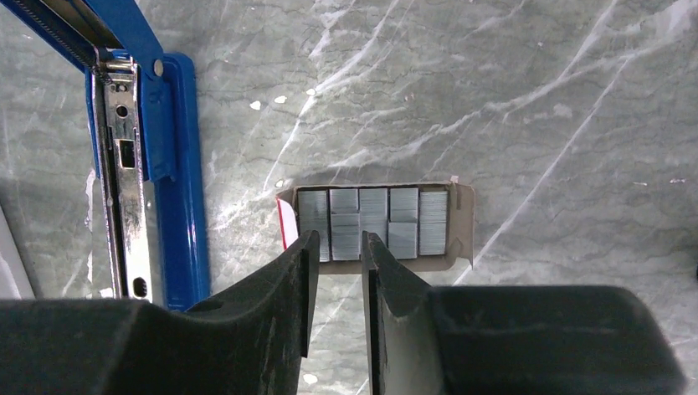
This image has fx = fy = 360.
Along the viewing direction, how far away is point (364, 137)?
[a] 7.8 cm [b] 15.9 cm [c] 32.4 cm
b
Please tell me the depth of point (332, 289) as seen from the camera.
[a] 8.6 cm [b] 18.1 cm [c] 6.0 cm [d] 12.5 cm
b
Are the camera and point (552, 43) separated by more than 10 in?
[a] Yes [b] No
b
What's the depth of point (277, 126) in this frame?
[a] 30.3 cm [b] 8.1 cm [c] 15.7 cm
c
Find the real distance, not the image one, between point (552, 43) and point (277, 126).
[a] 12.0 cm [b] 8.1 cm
a
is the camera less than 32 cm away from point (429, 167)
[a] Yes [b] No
a
